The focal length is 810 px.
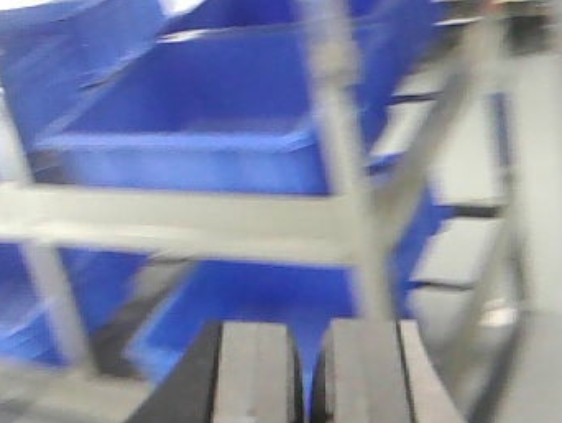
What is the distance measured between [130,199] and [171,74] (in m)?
0.339

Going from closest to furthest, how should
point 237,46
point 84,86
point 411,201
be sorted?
point 411,201
point 237,46
point 84,86

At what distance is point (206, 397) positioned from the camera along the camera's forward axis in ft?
0.305

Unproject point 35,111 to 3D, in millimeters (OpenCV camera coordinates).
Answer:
(-504, -206, 1668)

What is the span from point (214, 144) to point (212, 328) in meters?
1.042

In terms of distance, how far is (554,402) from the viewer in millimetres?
1494

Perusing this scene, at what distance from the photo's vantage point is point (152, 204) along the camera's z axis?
4.202 feet

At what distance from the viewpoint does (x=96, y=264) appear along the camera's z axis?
67.22 inches

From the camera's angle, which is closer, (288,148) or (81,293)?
(288,148)

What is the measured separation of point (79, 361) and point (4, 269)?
0.529 m

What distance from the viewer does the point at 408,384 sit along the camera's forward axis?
0.321ft

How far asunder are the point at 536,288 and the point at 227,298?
72.6cm

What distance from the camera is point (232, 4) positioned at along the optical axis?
169.2 cm

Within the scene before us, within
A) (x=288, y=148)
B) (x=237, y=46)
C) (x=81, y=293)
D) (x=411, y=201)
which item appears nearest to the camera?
(x=288, y=148)

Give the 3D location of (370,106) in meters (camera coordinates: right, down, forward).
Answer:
(0.136, -0.160, 1.228)

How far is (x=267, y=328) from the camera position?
10.9cm

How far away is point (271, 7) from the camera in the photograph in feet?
5.538

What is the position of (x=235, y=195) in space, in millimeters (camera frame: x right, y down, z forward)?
(-66, -24, 1190)

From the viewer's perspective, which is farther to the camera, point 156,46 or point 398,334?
point 156,46

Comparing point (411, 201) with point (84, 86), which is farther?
point (84, 86)

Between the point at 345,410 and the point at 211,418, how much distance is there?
0.60 inches

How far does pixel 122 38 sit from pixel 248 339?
6.269 feet

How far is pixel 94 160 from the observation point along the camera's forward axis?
1301 millimetres
